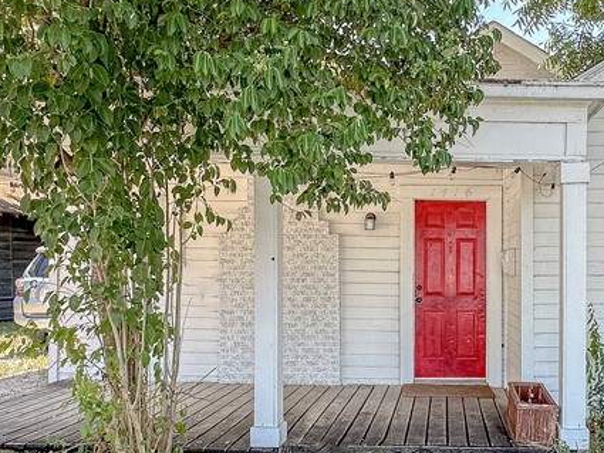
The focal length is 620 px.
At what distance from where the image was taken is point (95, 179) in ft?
11.8

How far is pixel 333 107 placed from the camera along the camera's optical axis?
132 inches

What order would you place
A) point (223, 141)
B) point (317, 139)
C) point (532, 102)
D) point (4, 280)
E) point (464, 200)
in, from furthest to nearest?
1. point (4, 280)
2. point (464, 200)
3. point (532, 102)
4. point (223, 141)
5. point (317, 139)

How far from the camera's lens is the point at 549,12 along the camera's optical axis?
767 centimetres

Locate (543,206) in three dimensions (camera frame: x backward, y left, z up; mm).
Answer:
(-5722, -2362, 190)

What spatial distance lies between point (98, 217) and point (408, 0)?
205 cm

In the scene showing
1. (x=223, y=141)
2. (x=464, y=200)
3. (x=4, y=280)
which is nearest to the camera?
(x=223, y=141)

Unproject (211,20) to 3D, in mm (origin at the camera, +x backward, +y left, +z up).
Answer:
(-3482, 461, 1132)

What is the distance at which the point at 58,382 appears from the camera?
27.1 ft

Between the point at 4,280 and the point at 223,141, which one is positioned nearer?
the point at 223,141

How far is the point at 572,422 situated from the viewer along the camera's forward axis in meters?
4.78

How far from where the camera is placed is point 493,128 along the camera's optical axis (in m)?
4.65

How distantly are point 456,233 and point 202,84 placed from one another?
4624mm

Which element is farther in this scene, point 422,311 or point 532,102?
point 422,311

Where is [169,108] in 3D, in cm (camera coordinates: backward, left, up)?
(-378, 71, 69)

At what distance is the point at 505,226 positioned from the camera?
6897 mm

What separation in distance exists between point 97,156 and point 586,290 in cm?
392

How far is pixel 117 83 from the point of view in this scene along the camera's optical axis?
3.56 m

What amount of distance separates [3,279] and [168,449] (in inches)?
509

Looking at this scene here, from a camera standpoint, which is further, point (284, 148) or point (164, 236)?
point (164, 236)

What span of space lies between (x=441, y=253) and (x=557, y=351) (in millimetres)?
1897

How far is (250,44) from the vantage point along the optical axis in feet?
10.5

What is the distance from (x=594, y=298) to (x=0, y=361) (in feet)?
26.4
